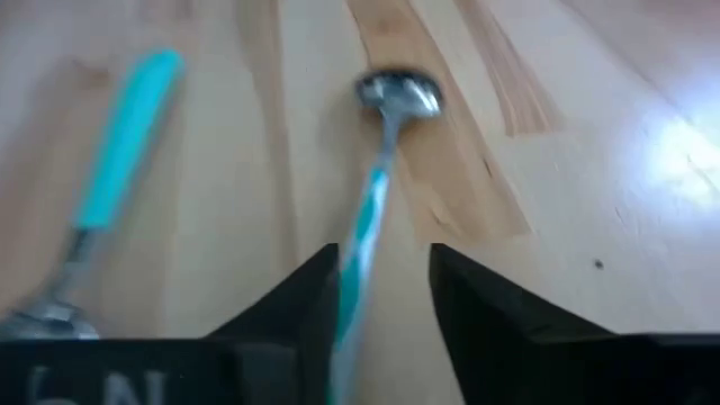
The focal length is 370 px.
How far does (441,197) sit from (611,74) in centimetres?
12.8

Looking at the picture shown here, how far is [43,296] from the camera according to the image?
11.8 cm

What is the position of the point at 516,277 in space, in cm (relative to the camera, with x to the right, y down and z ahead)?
(5.4, 2.7, 12.4)

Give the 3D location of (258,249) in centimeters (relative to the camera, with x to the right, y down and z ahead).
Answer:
(-3.6, 1.8, 13.1)

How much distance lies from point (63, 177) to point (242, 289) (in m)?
0.097

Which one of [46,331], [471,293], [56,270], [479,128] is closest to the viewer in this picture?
[471,293]

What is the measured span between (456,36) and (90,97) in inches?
7.80

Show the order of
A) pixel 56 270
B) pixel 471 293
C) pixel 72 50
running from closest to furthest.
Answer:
pixel 471 293
pixel 56 270
pixel 72 50

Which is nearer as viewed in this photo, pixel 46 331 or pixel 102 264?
pixel 46 331

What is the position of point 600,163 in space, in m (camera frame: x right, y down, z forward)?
(0.103, -0.015, 0.154)

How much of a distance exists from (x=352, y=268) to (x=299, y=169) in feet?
0.181

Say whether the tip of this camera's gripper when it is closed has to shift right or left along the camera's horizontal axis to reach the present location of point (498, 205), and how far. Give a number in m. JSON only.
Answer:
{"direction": "right", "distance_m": 0.044}

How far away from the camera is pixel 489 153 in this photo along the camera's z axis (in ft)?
0.518

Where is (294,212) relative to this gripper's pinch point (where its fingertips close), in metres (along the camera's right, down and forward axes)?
(-0.035, -0.014, 0.031)

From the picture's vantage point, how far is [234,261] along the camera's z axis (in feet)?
0.420

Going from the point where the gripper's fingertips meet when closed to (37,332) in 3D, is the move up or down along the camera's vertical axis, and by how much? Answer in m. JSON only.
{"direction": "down", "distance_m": 0.020}

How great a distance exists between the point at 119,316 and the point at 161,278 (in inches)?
0.64

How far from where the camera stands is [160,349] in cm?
3.4

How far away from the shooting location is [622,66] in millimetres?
195

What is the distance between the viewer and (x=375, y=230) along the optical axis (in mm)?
127

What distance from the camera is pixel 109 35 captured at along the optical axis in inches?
8.44

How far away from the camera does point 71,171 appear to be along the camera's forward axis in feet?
0.499

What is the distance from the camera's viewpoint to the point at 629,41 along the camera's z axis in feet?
0.686

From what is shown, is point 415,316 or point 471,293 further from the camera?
point 415,316

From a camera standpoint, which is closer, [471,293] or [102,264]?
[471,293]

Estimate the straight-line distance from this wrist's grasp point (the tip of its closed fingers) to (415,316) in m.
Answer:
0.022

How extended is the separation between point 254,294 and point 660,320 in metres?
0.131
